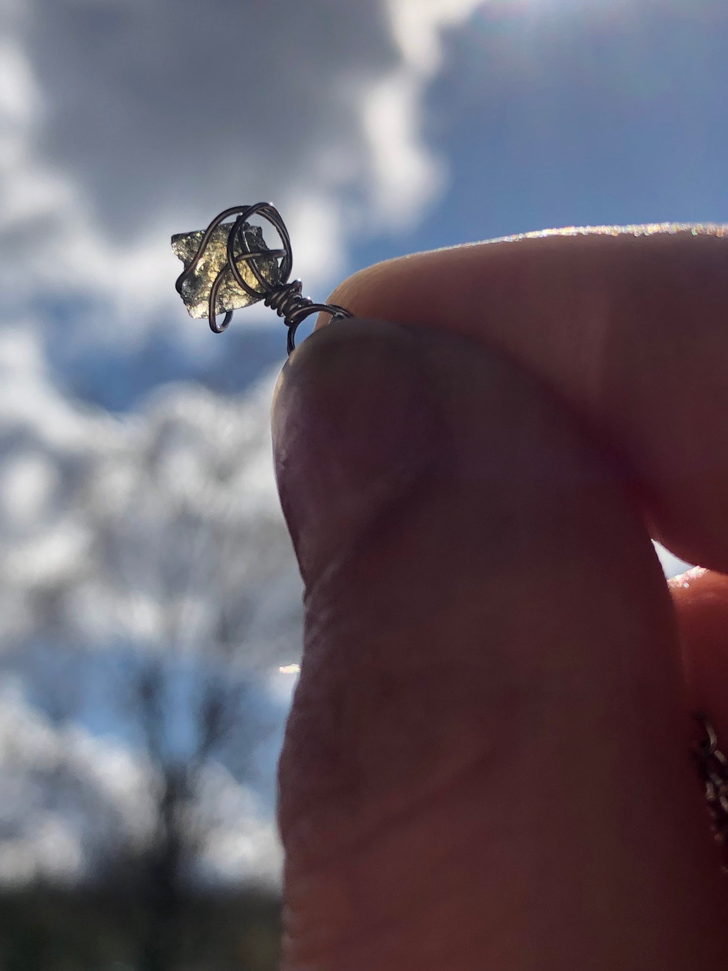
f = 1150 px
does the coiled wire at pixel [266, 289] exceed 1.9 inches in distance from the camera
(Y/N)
Y
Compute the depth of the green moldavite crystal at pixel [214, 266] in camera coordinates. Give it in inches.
2.5
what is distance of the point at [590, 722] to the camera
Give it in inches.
2.0
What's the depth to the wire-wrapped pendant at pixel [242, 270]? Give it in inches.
2.5
